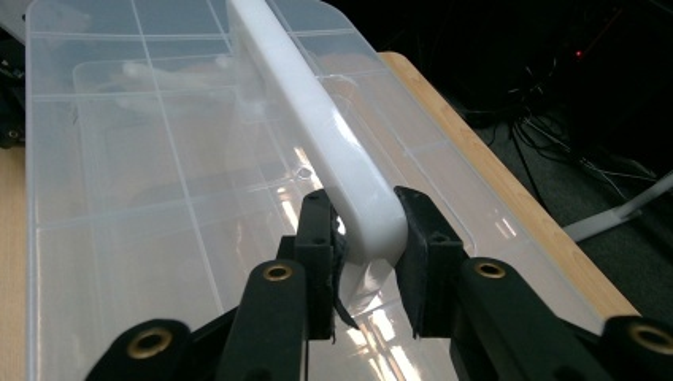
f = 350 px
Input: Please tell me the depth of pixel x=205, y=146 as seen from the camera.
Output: Looks like 309 millimetres.
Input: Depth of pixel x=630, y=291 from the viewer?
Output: 1238 millimetres.
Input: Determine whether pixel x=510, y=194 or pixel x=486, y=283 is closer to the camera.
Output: Pixel x=486, y=283, by the look of it.
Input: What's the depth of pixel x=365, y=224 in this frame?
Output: Close to 82 millimetres.
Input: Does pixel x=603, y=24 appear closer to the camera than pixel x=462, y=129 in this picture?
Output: Nope
